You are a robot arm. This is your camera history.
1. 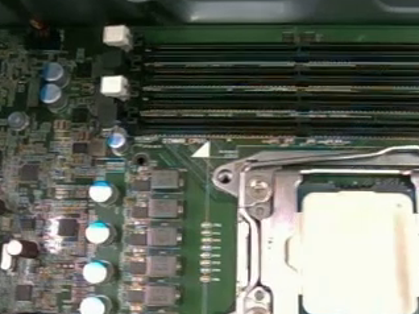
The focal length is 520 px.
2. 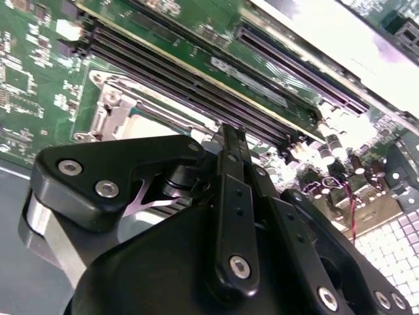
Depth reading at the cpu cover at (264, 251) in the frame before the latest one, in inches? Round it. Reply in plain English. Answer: Roughly 7 inches.
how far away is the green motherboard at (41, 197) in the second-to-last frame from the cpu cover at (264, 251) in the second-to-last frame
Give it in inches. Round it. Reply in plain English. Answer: Around 3 inches, point to point.
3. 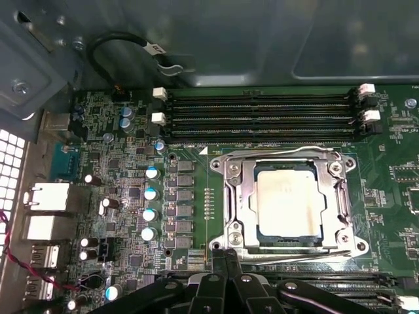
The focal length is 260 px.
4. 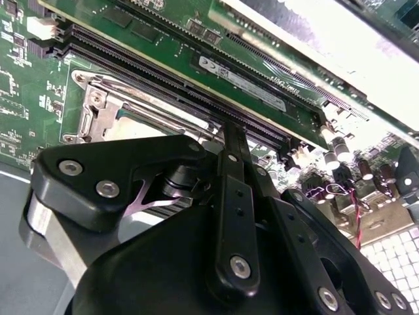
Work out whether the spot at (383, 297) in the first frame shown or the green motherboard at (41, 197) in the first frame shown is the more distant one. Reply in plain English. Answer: The green motherboard at (41, 197) in the first frame shown is further.
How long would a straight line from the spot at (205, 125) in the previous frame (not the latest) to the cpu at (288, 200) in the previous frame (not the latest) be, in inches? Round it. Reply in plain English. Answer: Around 3 inches.
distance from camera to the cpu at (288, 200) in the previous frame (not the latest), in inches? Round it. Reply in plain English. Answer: The depth is 7 inches.
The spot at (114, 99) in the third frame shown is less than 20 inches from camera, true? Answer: Yes.
